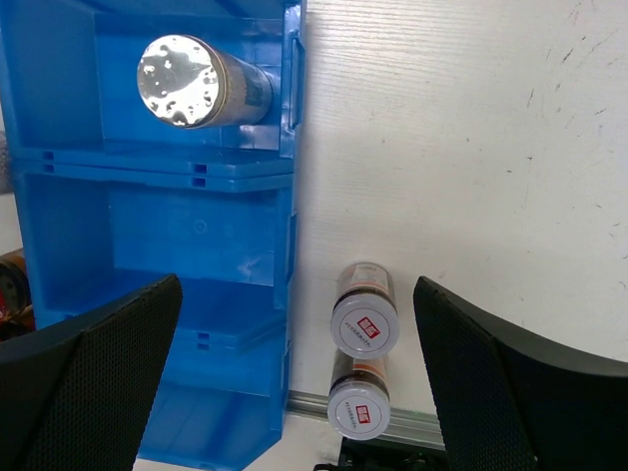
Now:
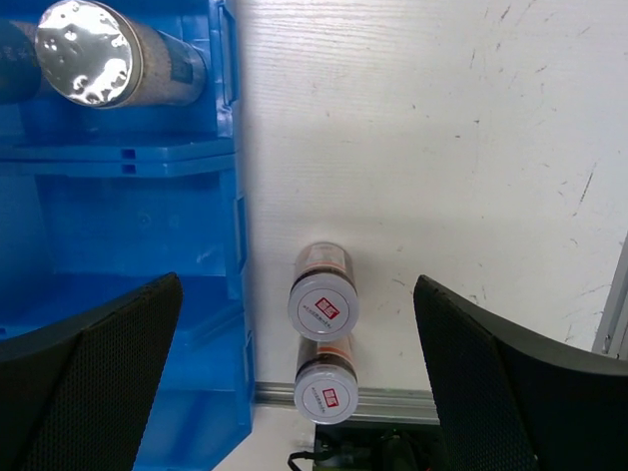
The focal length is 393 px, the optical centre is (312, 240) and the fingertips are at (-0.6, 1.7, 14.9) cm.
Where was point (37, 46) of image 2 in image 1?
[138, 72]
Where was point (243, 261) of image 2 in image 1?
[290, 274]
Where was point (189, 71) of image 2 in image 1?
[259, 95]
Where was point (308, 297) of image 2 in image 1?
[351, 315]
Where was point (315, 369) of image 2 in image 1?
[351, 385]
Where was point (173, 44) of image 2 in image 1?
[248, 71]
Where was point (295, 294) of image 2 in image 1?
[338, 311]
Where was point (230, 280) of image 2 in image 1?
[276, 291]
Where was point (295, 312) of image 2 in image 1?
[337, 328]
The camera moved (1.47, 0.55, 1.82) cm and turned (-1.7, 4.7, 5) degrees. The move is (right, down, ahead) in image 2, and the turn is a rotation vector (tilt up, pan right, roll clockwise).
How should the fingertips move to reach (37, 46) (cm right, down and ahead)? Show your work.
Match in image 1: (138, 72)
Lens distortion: small
Corrected for the turn = (138, 72) rotated by (1.7, -4.7, -5) degrees = (80, 69)
Shift in x = 80 - 37 = 43 px
Pixels from centre = 80 - 312 = -232 px
Depth = (focal length × move right - pixels from centre × move ahead) / shift = (393 × 1.47 - (-232) × 1.82) / 43 = (577.71 - (-422.24)) / 43 = 999.95 / 43 = 23.3 cm
Right of the camera ≈ -16.6 cm
Down from the camera ≈ -11.7 cm
From the fingertips = (right, down, depth) - fingertips = (-16.6, -11.7, 23.3) - (-0.6, 1.7, 14.9) = (-16.0, -13.4, 8.4) cm
Between the fingers? no
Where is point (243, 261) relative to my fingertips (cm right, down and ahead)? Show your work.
Match in image 1: (290, 274)
Lens distortion: small
Corrected for the turn = (290, 274) rotated by (1.7, -4.7, -5) degrees = (260, 266)
Shift in x = 260 - 243 = 17 px
Pixels from centre = 260 - 312 = -52 px
Depth = (focal length × move right - pixels from centre × move ahead) / shift = (393 × 1.47 - (-52) × 1.82) / 17 = (577.71 - (-94.64)) / 17 = 672.35 / 17 = 39.6 cm
Right of the camera = (x - centre x) × depth / focal length = (243 - 312) × 39.6 / 393 = -7.0 cm
Down from the camera = (y - centre y) × depth / focal length = (261 - 240) × 39.6 / 393 = 2.1 cm
From the fingertips = (right, down, depth) - fingertips = (-7.0, 2.1, 39.6) - (-0.6, 1.7, 14.9) = (-6.4, 0.4, 24.7) cm
Between the fingers? no
